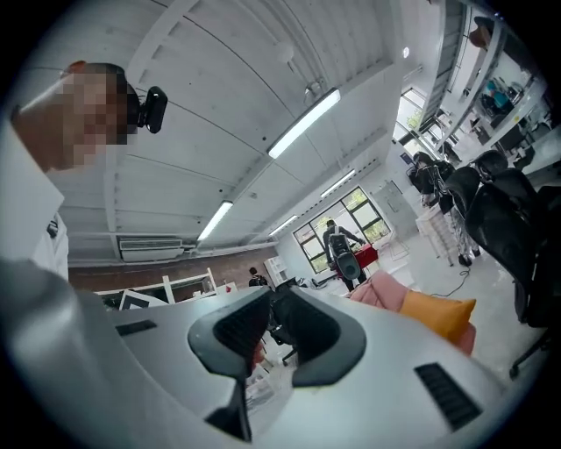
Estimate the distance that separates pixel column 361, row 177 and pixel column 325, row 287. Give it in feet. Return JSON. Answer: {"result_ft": 14.1}
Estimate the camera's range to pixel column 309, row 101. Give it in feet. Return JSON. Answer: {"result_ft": 4.7}
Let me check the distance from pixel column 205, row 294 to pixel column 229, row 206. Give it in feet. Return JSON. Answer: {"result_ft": 6.3}
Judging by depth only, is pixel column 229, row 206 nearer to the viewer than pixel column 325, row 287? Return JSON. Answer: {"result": true}
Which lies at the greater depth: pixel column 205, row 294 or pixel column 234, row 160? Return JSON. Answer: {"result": "pixel column 205, row 294"}
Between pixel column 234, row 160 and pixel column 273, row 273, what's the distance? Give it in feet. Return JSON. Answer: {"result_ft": 13.4}
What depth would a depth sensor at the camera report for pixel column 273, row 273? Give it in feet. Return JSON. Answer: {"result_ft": 15.5}
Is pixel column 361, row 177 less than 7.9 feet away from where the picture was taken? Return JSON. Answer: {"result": false}
